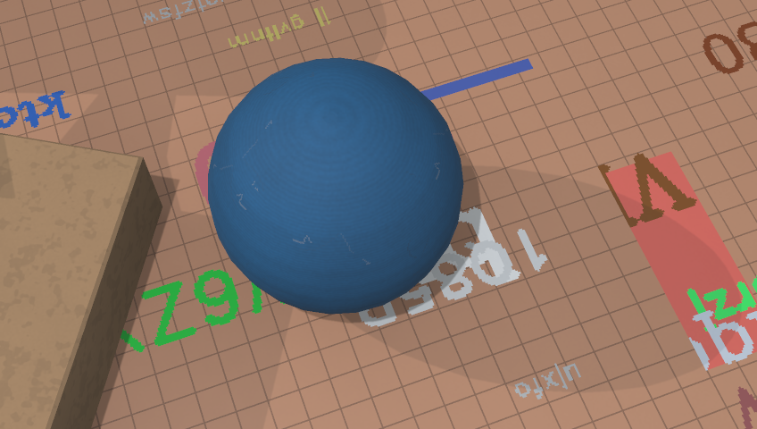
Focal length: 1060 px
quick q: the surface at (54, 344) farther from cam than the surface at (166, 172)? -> No.
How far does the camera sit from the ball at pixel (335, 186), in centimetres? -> Approximately 22.3 centimetres.
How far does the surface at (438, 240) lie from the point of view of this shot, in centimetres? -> Approximately 24.0 centimetres.
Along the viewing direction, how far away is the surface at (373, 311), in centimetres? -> Approximately 27.1 centimetres.
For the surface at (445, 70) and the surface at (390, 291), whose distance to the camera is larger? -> The surface at (445, 70).
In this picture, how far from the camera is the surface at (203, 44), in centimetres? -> Approximately 31.0 centimetres.
